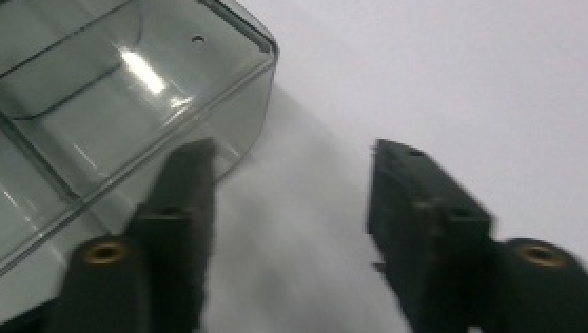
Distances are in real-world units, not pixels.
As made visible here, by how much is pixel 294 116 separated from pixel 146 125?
53 mm

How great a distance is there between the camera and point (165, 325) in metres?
0.075

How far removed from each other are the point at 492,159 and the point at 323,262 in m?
0.076

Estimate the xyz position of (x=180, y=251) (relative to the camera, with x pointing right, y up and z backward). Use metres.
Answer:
(-0.018, -0.014, -0.072)

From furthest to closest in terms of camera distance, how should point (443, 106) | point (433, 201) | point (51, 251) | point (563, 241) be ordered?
point (443, 106)
point (563, 241)
point (51, 251)
point (433, 201)

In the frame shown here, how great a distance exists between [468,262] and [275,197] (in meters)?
0.083

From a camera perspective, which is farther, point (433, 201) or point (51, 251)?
point (51, 251)

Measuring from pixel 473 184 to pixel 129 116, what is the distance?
0.404 feet

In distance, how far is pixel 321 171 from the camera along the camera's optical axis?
0.160 meters

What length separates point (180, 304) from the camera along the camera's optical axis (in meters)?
0.074

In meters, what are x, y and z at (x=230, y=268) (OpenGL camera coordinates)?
(-0.019, -0.031, -0.138)

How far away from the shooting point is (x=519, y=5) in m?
0.221

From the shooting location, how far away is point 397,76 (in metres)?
0.187

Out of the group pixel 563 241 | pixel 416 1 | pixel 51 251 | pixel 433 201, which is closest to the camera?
pixel 433 201

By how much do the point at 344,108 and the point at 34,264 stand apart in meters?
0.117

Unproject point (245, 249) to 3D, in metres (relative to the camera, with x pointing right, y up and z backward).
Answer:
(-0.015, -0.026, -0.142)

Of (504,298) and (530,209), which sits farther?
(530,209)

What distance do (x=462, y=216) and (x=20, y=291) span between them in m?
0.117

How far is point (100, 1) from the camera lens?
180mm

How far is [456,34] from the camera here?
0.204m

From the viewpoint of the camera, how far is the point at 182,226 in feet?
0.236

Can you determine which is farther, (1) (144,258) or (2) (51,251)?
(2) (51,251)

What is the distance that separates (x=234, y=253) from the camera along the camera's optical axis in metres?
0.141
